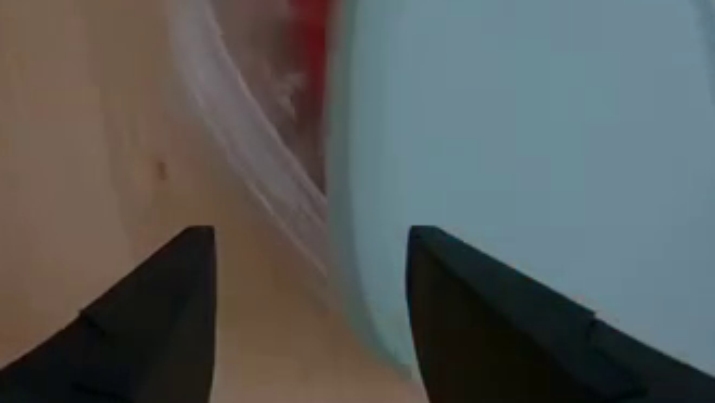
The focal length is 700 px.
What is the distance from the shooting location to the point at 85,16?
0.683 ft

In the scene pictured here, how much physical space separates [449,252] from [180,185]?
0.454 feet

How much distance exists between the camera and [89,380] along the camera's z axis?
5.9 cm

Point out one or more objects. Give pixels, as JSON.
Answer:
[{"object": "lid", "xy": [542, 85]}]

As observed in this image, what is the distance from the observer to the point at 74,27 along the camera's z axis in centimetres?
20.6

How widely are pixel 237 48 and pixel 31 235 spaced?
0.093 metres

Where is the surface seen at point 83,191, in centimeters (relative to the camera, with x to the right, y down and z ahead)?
(-8.1, -0.3, 20.0)

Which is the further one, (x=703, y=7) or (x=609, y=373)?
(x=703, y=7)

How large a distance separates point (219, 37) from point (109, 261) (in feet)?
0.275

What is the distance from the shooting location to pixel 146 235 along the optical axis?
0.686ft

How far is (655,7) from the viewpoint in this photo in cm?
23.4

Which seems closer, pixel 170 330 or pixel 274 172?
pixel 170 330

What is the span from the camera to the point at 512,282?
0.089m

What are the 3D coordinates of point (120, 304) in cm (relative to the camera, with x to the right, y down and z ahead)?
(-2.6, 1.1, 7.5)

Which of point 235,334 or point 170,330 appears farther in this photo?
point 235,334

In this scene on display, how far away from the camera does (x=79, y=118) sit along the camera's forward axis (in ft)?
0.665

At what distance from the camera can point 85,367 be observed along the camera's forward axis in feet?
0.201
